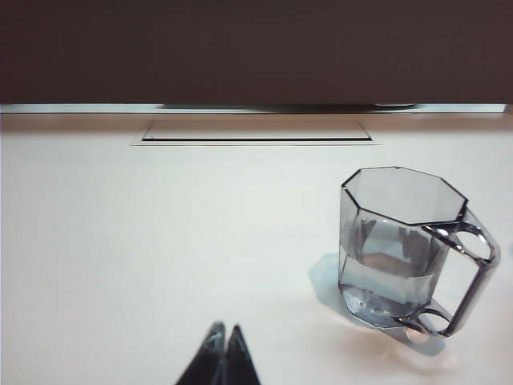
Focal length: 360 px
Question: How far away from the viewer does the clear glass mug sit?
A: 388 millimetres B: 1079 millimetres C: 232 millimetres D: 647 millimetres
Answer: C

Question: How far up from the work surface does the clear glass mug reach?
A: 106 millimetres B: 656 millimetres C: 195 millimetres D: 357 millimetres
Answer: A

